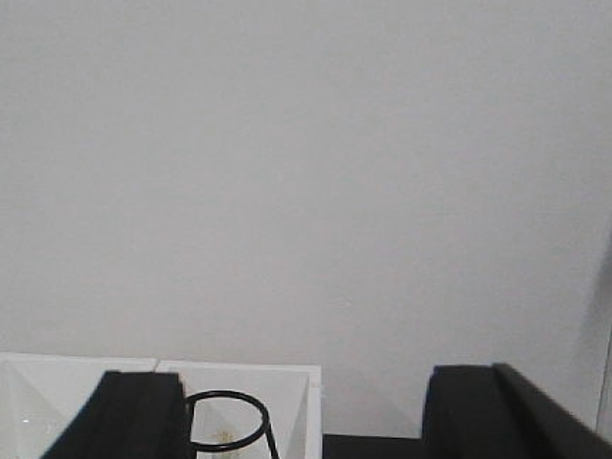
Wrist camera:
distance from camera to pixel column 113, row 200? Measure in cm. 70.4 cm
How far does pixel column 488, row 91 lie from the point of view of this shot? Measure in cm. 65.9 cm
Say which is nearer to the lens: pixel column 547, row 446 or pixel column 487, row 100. pixel column 547, row 446
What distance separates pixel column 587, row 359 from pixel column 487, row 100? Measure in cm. 29.1 cm
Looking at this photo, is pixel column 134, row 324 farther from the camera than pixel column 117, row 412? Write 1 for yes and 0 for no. 1
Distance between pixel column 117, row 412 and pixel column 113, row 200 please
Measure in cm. 63.0 cm
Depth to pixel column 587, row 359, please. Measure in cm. 73.1 cm
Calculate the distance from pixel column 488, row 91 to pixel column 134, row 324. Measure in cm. 42.6 cm
